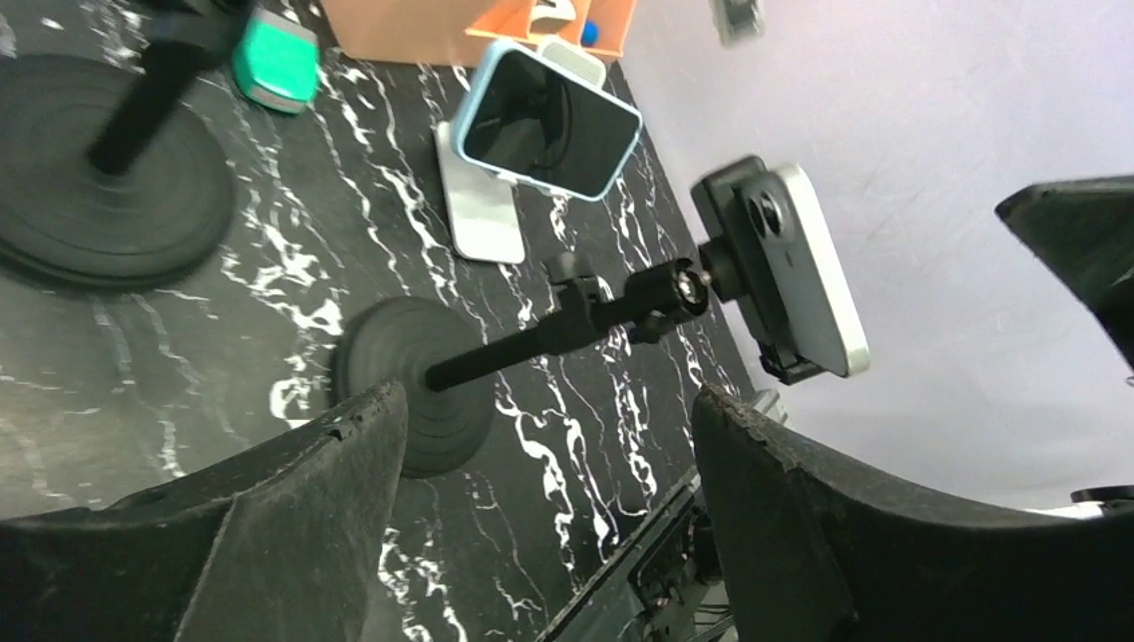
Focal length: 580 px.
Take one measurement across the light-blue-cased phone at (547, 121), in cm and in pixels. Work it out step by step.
Actual size: about 7.8 cm
Opposite edges: (518, 182), (572, 73)
Apparent size = sqrt((572 - 518)^2 + (182 - 73)^2) = 122 px
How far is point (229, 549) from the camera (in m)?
0.07
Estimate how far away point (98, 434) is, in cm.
24.1
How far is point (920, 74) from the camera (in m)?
0.56
